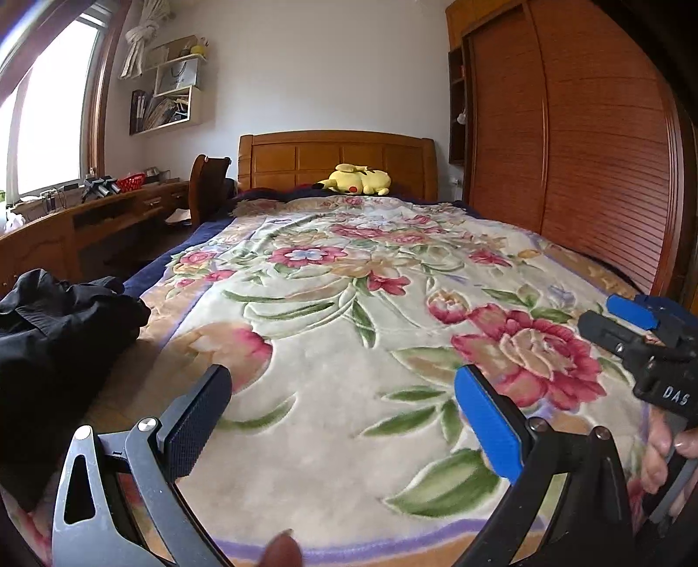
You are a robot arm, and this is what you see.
How much further from the camera does the chair at <209, 183> appear to be than the spot at pixel <360, 385>?
approximately 0.814 m
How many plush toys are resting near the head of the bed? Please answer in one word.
One
What's the depth to the spot at pixel <264, 326>?
approximately 0.373 m
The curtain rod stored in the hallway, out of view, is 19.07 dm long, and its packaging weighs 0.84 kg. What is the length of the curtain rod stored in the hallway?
The curtain rod stored in the hallway is 19.07 dm long.
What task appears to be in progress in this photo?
Handheld grippers appear to be in use over a bed, possibly to tidy or handle the bedding.
Tell me: the yellow plush toy at <357, 182> or the floral blanket at <349, 305>, which is nearer the camera?
the floral blanket
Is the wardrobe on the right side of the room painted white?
No, it is brown.
